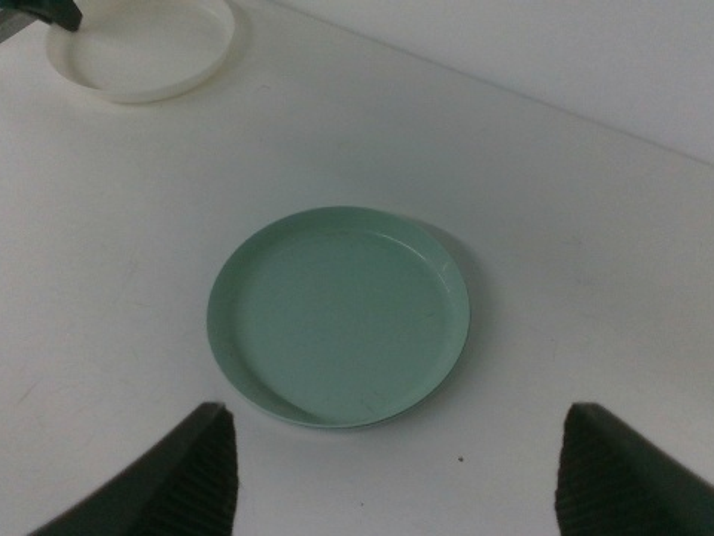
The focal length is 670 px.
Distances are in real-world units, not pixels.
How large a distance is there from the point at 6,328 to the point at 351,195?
287 millimetres

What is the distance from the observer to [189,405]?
456mm

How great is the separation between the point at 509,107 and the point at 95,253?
387 millimetres

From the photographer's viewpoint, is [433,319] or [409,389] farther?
[433,319]

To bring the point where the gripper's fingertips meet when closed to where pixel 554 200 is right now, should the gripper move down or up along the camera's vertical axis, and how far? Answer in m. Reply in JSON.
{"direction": "up", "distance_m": 0.088}

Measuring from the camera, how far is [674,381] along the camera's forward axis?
1.467 ft

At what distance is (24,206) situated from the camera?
583 mm

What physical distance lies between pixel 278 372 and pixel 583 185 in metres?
0.297

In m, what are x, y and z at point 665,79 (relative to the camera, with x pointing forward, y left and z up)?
(0.546, -0.249, 0.152)

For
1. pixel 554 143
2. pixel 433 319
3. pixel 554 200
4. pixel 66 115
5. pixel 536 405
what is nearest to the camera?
pixel 536 405

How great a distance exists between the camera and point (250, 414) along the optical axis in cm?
45.0

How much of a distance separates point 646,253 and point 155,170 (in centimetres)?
41.7

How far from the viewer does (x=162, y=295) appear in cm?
51.7

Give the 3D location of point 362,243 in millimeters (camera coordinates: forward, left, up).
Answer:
(529, -4, 19)

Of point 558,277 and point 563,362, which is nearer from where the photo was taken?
point 563,362

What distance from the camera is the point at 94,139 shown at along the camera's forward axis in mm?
631

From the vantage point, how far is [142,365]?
0.479m

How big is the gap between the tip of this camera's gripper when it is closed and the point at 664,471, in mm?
45

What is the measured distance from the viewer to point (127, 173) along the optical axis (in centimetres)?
60.1

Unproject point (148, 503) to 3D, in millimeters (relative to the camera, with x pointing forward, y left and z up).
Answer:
(82, 25, -29)

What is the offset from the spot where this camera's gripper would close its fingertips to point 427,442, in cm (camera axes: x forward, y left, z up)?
(31.2, -3.8, -7.9)

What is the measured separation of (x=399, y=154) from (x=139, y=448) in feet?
1.062

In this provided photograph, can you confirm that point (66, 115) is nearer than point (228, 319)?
No

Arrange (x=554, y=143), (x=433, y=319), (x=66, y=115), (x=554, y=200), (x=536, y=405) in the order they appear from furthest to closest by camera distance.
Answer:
(x=66, y=115) → (x=554, y=143) → (x=554, y=200) → (x=433, y=319) → (x=536, y=405)

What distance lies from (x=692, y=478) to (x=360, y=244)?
1.455ft

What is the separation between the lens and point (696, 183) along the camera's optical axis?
1.823ft

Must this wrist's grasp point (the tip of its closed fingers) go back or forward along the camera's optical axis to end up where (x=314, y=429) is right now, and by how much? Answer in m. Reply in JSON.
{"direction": "forward", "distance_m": 0.322}
